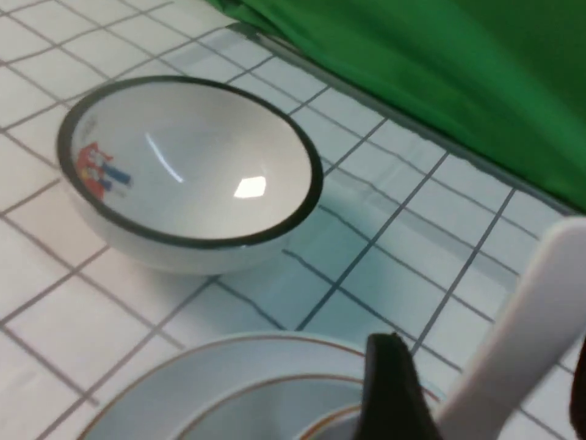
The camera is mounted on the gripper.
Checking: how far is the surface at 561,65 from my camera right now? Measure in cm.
approximately 32.3 centimetres
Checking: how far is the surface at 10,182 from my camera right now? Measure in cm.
approximately 28.2 centimetres
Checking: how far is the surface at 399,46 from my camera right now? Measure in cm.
approximately 36.6 centimetres
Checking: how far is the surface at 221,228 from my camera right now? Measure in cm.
approximately 26.1 centimetres
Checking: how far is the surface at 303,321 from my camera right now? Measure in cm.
approximately 26.6 centimetres
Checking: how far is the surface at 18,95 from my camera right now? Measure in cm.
approximately 32.8 centimetres
